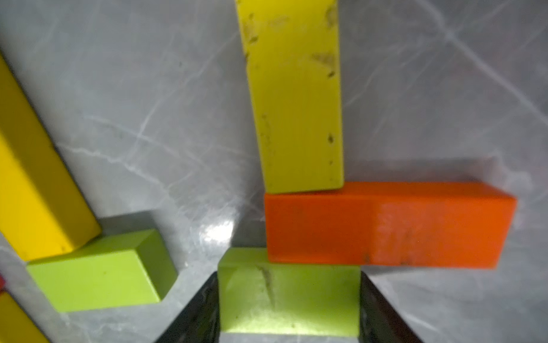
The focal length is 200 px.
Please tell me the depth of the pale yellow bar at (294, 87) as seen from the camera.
6.3 centimeters
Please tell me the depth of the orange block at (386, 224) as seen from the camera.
7.2 centimeters
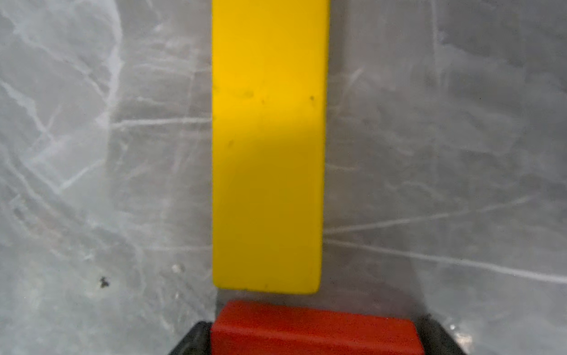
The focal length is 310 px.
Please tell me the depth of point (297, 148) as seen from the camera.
7.8 centimeters
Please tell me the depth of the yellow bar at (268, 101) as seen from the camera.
7.8 centimeters
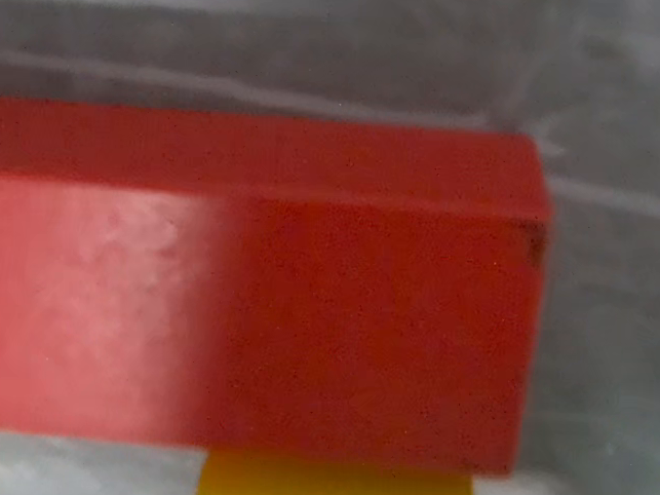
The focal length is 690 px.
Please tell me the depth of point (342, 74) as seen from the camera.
6.6 centimeters
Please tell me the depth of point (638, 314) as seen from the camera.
7.6 centimeters
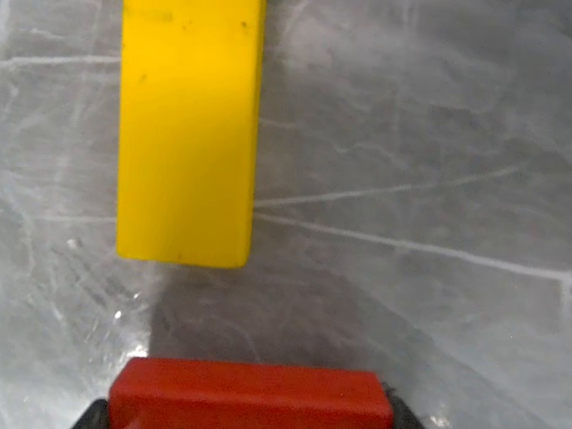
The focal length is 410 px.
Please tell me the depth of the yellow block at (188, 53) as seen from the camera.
8.2 centimeters
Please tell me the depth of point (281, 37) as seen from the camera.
9.6 centimeters
